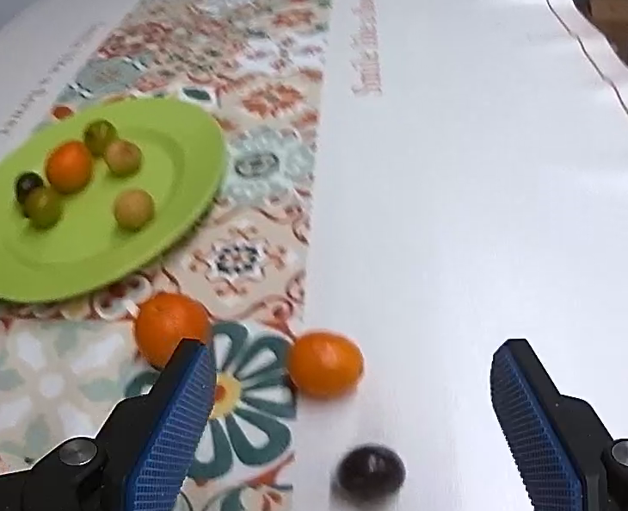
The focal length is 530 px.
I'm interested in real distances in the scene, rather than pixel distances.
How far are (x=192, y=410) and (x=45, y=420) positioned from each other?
7.85 inches

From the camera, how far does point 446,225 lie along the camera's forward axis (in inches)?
12.47

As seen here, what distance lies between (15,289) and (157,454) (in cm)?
26.5

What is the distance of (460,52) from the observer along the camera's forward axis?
0.467 metres

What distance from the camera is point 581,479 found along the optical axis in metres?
0.072

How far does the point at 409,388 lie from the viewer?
248 mm

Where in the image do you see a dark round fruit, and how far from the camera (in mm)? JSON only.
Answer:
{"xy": [370, 470], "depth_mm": 200}

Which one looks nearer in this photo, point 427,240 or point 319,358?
point 319,358

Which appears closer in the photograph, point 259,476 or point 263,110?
point 259,476

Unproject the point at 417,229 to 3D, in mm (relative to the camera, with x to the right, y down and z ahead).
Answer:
(63, -15, 317)

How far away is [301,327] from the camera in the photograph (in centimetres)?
28.0

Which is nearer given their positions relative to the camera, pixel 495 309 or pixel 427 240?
pixel 495 309

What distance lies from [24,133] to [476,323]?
0.456 meters

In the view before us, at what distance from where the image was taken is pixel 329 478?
0.223 metres

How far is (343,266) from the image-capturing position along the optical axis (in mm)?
305

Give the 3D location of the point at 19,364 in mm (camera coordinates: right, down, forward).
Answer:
(-178, 69, 282)

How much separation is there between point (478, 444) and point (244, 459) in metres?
0.107

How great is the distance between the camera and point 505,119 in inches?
15.10
